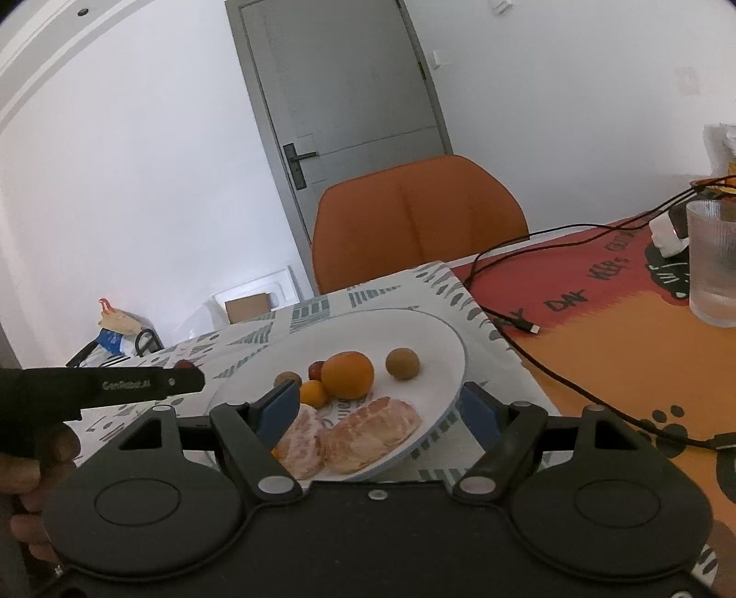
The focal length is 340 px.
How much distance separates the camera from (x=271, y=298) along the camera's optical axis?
1758 mm

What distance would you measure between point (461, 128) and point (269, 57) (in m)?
1.022

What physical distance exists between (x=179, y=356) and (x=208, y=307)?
4.189 feet

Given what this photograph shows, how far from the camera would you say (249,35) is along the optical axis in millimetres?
1266

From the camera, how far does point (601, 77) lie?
520 millimetres

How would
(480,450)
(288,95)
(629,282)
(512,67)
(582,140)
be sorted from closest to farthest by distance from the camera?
1. (480,450)
2. (629,282)
3. (582,140)
4. (512,67)
5. (288,95)

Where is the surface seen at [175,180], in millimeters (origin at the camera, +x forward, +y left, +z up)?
(1495, 1063, 649)

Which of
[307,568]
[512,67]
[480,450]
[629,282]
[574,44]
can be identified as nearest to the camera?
[307,568]

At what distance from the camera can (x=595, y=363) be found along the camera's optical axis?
0.231 meters

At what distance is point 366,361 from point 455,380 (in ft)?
0.251

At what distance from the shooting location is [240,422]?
0.080 m

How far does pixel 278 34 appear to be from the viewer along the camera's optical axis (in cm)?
129.3

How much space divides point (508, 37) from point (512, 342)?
3.319ft

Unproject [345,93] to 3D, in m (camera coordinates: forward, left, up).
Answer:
(1.463, 0.159, 1.037)

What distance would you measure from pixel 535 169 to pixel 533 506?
45.79 inches

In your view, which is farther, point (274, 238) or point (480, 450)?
point (274, 238)

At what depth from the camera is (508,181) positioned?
119.7 cm

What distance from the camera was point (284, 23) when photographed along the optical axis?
126.9 cm

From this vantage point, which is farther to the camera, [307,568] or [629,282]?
[629,282]

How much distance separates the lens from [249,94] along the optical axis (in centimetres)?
138.9

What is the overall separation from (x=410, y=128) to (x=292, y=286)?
101.4cm

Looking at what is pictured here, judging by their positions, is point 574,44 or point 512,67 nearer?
point 574,44

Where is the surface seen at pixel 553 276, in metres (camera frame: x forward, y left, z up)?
(0.390, -0.220, 0.035)
